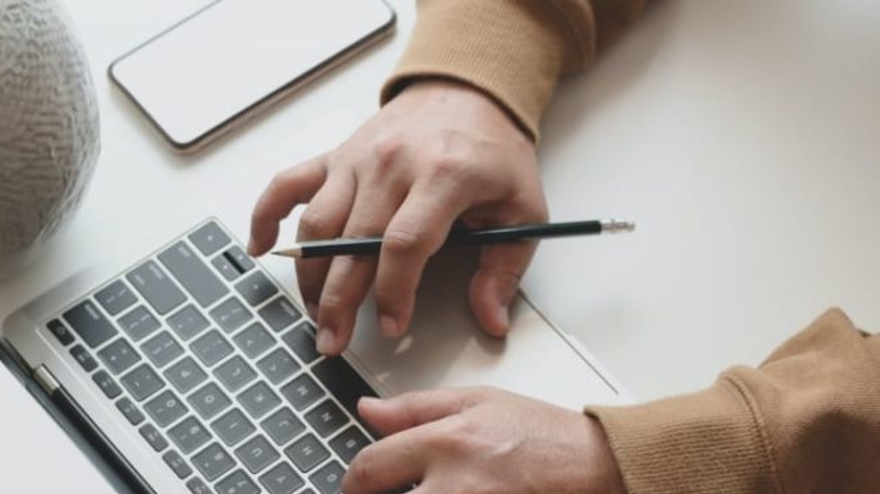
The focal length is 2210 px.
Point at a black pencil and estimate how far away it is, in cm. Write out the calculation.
Pixel: (464, 237)
Opposite edges: (273, 253), (634, 224)
Span in pixels = √((634 - 273)² + (253 - 224)²) = 362 px
Real span ≈ 17.1 cm
Depth = focal length · real span / span in pixels = 2210 · 17.1 / 362 = 104.4 cm
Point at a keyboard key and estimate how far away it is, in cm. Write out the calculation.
Pixel: (343, 383)
Opposite edges: (321, 362), (359, 419)
Span in pixels = √((359 - 321)² + (419 - 362)²) = 69 px
Real span ≈ 3.2 cm
Depth = focal length · real span / span in pixels = 2210 · 3.2 / 69 = 102.5 cm
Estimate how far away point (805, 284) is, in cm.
105.4
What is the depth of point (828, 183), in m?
1.08
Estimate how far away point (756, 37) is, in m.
1.14
